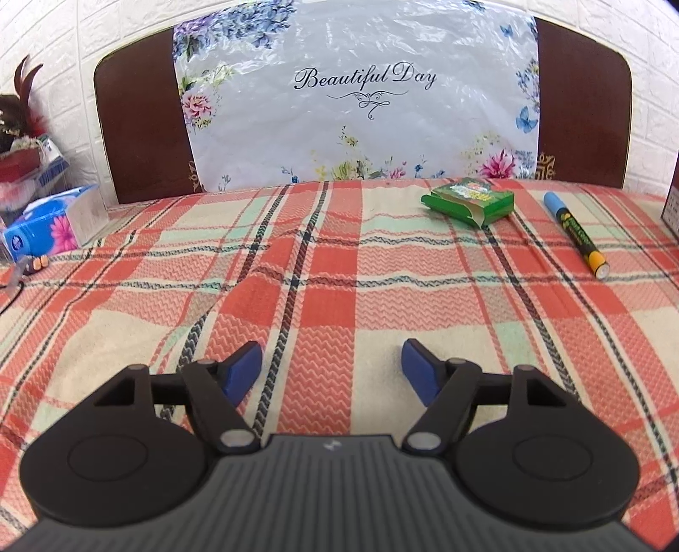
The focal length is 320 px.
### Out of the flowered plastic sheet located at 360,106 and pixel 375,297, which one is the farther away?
The flowered plastic sheet located at 360,106

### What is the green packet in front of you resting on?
The green packet is resting on the plaid cloth.

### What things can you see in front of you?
I can see a plaid cloth, a green packet, a blue and yellow marker-like stick, a blue and white box with a pink flower, a flowered plastic sheet, a dark brown headboard, some feathers and a white brick-patterned wall.

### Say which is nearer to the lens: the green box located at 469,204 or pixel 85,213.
The green box located at 469,204

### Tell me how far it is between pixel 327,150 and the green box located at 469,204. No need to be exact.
Approx. 20 centimeters

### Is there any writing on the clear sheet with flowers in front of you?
Yes, there is.

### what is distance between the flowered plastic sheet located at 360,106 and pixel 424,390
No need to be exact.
Approx. 33 centimeters

